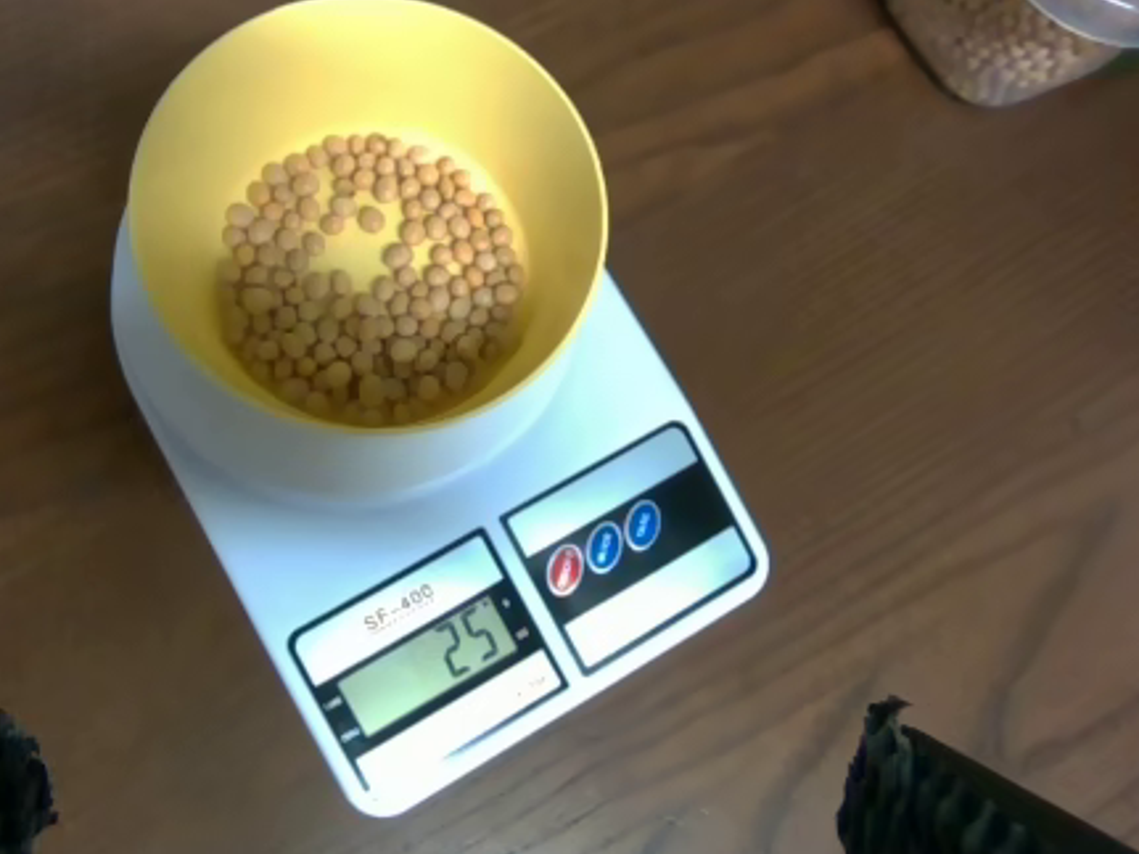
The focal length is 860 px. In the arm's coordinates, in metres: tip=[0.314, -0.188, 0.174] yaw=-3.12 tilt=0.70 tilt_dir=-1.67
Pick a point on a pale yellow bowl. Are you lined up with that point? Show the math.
Pale yellow bowl: pixel (342, 64)
Going straight down, the gripper lands at: (393, 718)
Offset right in the image ≈ -0.020 m
Offset up in the image ≈ 0.175 m
Image right, in the arm's axes = (cos(yaw), sin(yaw)) = (cos(-3.12), sin(-3.12)) = (-1.000, -0.022)
Image up, in the arm's axes = (-sin(yaw), cos(yaw)) = (0.022, -1.000)
Move = offset right × image right + offset up × image up = -0.020 × (-1.000, -0.022) + 0.175 × (0.022, -1.000) = (0.024, -0.175) m
New position = tip + move = (0.314, -0.188) + (0.024, -0.175) = (0.338, -0.363) m
Length of the move = √(0.024² + (-0.175)²) = 0.177 m
Lined up (within 0.02 m)? 0.177 ≥ 0.02, so no
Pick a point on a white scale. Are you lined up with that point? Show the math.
White scale: pixel (453, 606)
Going straight down, the gripper lands at: (393, 718)
Offset right in the image ≈ 0.017 m
Offset up in the image ≈ 0.033 m
Image right, in the arm's axes = (cos(yaw), sin(yaw)) = (cos(-3.12), sin(-3.12)) = (-1.000, -0.022)
Image up, in the arm's axes = (-sin(yaw), cos(yaw)) = (0.022, -1.000)
Move = offset right × image right + offset up × image up = 0.017 × (-1.000, -0.022) + 0.033 × (0.022, -1.000) = (-0.016, -0.033) m
New position = tip + move = (0.314, -0.188) + (-0.016, -0.033) = (0.298, -0.221) m
Length of the move = √((-0.016)² + (-0.033)²) = 0.037 m
Lined up (within 0.02 m)? 0.037 ≥ 0.02, so no
